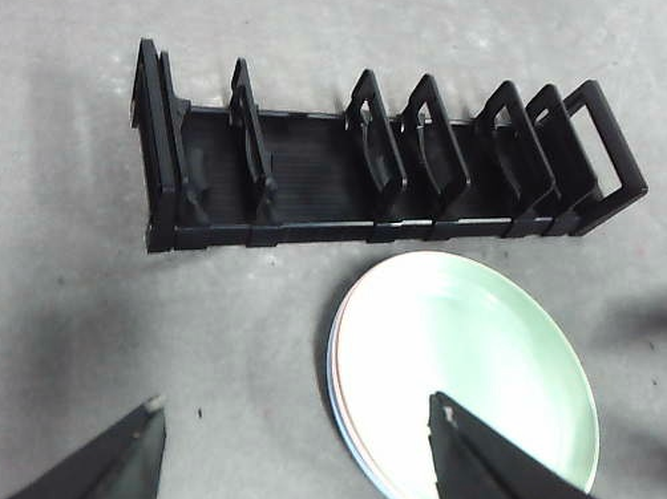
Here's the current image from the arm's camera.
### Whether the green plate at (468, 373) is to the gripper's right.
yes

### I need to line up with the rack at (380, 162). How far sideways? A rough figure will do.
63 mm to the right

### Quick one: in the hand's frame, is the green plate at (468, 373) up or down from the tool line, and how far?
164 mm down

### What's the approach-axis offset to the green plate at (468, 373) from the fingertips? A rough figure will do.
around 297 mm

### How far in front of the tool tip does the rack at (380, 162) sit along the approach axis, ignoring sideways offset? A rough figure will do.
around 364 mm

